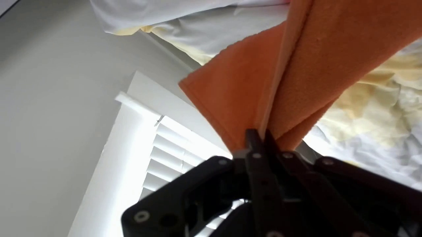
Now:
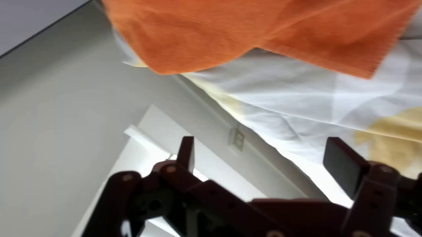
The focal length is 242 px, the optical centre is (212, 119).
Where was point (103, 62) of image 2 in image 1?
[82, 32]
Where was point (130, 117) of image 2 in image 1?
[117, 84]
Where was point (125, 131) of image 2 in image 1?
[116, 98]
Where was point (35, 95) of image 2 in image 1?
[24, 71]
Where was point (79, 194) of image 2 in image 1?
[83, 157]
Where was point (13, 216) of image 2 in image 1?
[29, 180]
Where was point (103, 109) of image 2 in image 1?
[91, 79]
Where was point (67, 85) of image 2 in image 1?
[51, 57]
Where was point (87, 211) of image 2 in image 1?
[92, 171]
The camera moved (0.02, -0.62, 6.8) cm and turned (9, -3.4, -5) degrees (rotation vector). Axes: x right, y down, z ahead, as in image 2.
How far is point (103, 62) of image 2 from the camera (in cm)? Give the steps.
Same point in image 1: (82, 32)
Lens distortion: small
With the camera's turn undone = (82, 32) rotated by (-9, 3.4, 5) degrees = (111, 65)
Disparity in x = 111 - 103 = 8 px, too small to triangulate
Depth by eye ≈ 78.5 cm
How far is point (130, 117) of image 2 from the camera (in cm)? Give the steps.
Same point in image 1: (117, 84)
Lens distortion: small
With the camera's turn undone = (117, 84) rotated by (-9, 3.4, 5) degrees = (136, 115)
Disparity in x = 136 - 130 = 6 px, too small to triangulate
Depth by eye ≈ 78.2 cm
